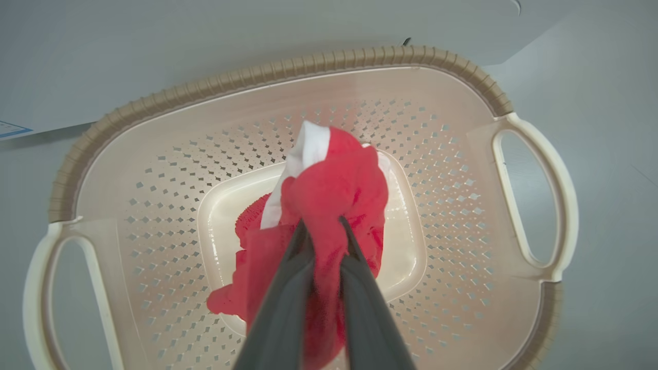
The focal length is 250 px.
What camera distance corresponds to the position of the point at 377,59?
150mm

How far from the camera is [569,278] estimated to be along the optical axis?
1.171 feet

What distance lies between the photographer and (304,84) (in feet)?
0.54
